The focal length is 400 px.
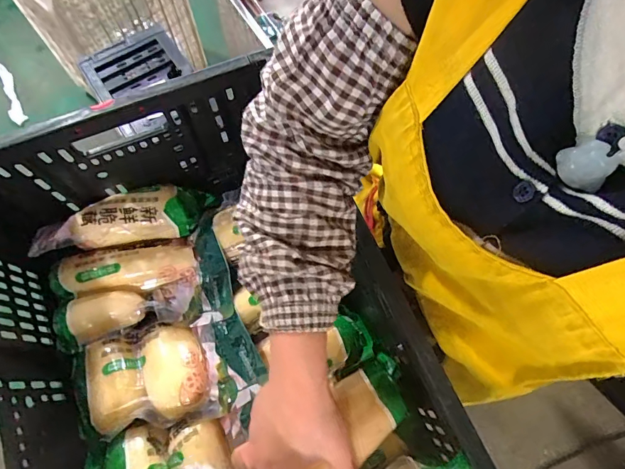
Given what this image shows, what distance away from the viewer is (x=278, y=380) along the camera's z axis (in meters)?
0.321

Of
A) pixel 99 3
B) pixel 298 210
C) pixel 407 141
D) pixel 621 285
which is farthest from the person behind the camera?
pixel 99 3

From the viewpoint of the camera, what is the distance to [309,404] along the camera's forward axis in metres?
0.314

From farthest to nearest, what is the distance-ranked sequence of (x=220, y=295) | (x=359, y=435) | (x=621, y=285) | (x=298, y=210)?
(x=220, y=295) → (x=359, y=435) → (x=298, y=210) → (x=621, y=285)

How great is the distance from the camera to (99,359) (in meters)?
0.476

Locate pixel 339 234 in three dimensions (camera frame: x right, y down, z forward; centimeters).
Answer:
(2.1, 0.0, 32.1)

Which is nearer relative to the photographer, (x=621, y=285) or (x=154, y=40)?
(x=621, y=285)

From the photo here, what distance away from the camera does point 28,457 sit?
0.380 metres

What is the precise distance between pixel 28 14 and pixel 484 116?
152.1 cm

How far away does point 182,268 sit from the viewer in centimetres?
53.2

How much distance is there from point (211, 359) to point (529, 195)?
40.0cm

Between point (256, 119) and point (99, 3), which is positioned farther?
point (99, 3)

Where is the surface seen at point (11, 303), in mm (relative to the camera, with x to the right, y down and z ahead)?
(-339, 78, 449)

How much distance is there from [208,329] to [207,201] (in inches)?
7.54

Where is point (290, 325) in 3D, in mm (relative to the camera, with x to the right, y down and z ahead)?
(-17, 69, 306)

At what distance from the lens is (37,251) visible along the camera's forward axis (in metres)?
0.507

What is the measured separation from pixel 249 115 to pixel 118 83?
73.9cm

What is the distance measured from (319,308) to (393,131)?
0.148 metres

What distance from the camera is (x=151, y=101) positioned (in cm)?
43.2

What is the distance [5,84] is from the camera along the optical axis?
148.4 cm

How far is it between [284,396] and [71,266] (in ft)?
1.172

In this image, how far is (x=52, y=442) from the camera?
419mm

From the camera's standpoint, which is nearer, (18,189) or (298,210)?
(298,210)
